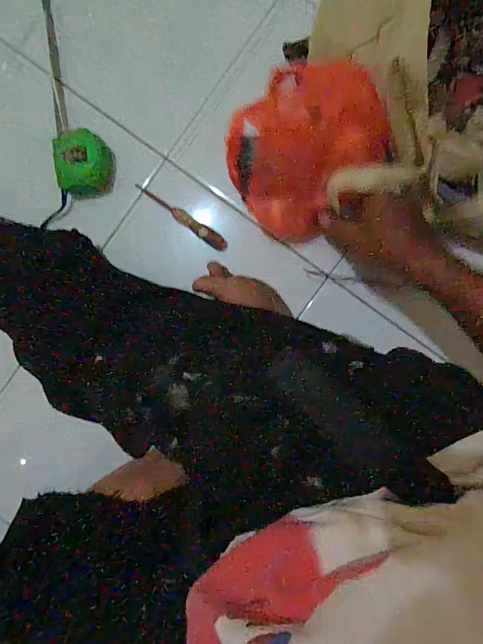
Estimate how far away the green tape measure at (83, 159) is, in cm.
54.8
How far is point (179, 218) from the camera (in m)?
0.537
